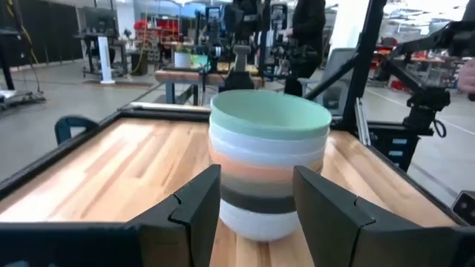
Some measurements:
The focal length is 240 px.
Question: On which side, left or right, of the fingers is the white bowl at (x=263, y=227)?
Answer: right

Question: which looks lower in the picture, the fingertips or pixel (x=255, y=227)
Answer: pixel (x=255, y=227)

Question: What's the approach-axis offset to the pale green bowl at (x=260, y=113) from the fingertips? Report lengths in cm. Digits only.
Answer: 26.3

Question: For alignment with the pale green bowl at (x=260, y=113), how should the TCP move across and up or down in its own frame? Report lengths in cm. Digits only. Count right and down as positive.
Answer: [2.1, 3.9]

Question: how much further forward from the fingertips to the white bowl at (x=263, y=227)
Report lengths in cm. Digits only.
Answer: 13.9

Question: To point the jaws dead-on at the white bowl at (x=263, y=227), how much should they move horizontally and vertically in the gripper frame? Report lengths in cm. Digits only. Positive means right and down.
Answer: [1.8, 14.8]

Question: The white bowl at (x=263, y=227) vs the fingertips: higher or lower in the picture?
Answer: lower

